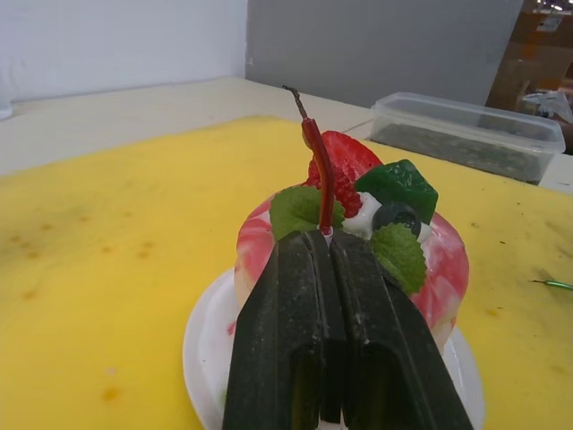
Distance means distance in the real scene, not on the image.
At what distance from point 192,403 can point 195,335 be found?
26 mm

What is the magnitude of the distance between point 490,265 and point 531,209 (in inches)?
4.70

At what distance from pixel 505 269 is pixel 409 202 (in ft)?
0.501

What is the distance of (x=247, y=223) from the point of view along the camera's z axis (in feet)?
0.432

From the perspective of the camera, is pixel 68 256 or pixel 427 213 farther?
pixel 68 256

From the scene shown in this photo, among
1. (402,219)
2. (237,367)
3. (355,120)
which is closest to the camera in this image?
(237,367)

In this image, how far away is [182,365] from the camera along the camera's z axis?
0.143m

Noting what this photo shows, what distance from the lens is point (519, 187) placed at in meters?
0.348

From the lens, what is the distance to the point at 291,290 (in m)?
0.064

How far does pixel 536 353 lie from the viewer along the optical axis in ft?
0.551

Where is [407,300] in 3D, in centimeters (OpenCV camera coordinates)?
(2.3, 1.6, 6.7)

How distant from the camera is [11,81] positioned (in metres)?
0.471

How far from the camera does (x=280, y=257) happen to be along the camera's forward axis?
7.3 centimetres

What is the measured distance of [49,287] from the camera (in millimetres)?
175

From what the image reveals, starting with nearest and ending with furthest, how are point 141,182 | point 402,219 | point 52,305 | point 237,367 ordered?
point 237,367, point 402,219, point 52,305, point 141,182

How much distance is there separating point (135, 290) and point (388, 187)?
135 millimetres

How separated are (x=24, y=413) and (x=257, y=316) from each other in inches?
4.70

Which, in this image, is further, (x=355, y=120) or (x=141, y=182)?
(x=355, y=120)

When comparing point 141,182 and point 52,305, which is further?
point 141,182

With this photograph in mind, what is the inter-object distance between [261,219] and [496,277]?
170mm

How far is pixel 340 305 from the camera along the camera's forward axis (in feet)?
0.208

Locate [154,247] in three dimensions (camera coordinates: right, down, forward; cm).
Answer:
(-8.1, 1.9, 21.0)

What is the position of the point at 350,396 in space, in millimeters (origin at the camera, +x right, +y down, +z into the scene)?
(11, 32, 61)
